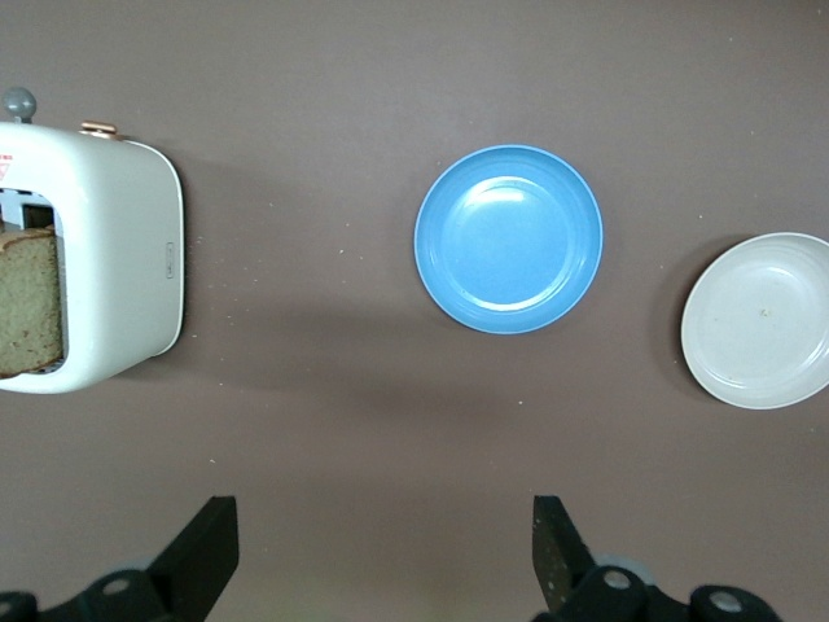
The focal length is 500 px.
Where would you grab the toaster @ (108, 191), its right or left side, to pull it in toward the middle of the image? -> Right.
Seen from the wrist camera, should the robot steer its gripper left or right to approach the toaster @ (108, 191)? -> Left.
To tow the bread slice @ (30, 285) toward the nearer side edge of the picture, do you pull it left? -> Yes.
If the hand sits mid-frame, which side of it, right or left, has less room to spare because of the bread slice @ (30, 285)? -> Left.
